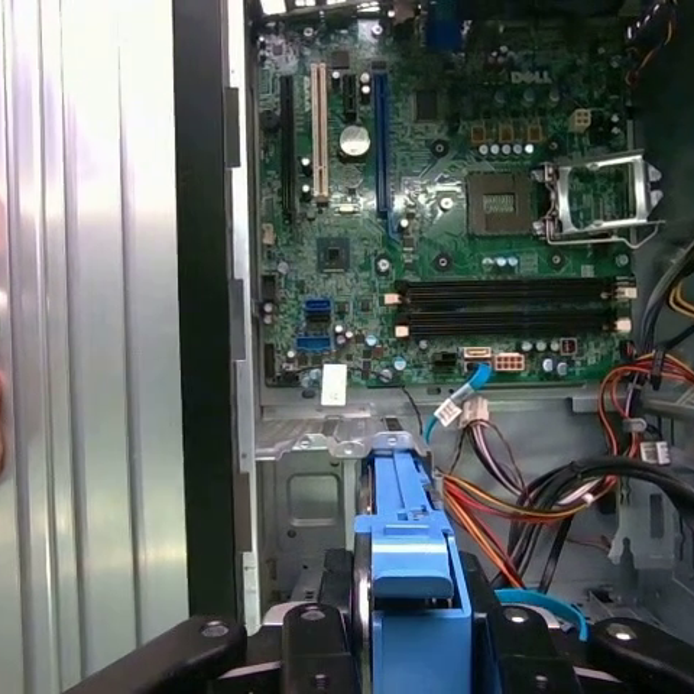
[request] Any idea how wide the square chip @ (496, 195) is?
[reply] about 41 millimetres
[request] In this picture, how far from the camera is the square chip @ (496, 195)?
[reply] about 376 millimetres
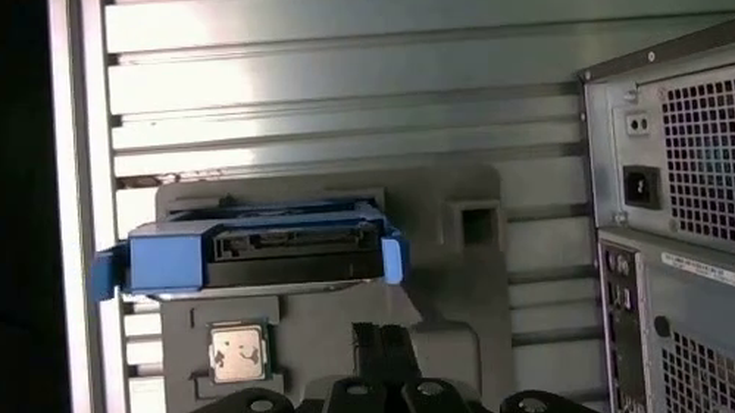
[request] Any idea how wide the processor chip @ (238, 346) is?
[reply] about 34 millimetres
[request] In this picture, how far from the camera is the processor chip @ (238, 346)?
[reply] about 349 millimetres
